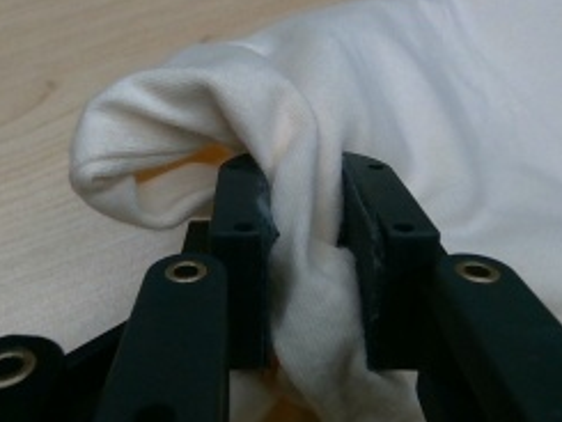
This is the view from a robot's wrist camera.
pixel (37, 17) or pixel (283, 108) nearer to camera pixel (283, 108)
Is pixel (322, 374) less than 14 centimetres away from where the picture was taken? yes
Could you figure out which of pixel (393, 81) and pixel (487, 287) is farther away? pixel (393, 81)
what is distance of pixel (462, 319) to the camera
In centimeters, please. 6.5 centimetres
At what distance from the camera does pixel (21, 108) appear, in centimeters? 17.9 centimetres
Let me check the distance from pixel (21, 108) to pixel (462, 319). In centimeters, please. 17.3 centimetres
